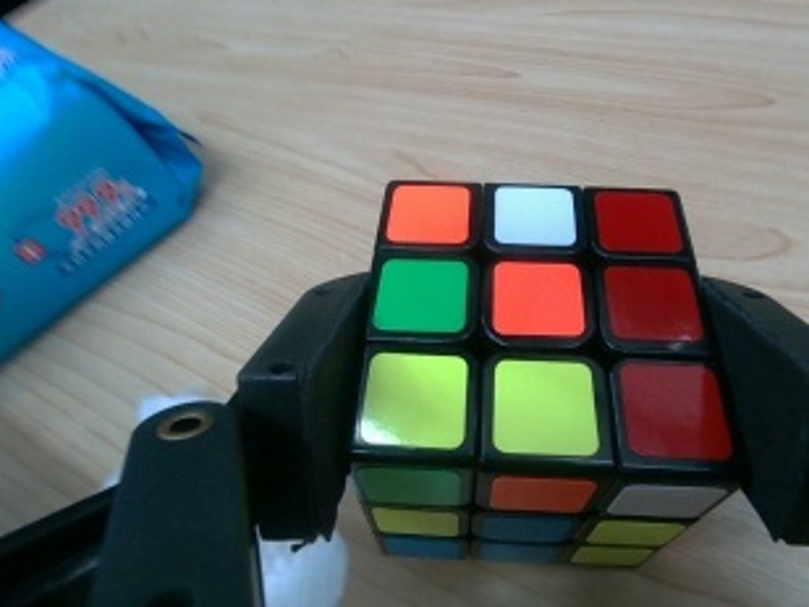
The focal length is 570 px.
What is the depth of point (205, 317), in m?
0.191
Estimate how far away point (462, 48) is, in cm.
26.0
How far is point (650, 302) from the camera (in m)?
0.091
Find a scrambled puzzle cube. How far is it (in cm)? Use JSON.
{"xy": [545, 451], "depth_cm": 7.6}
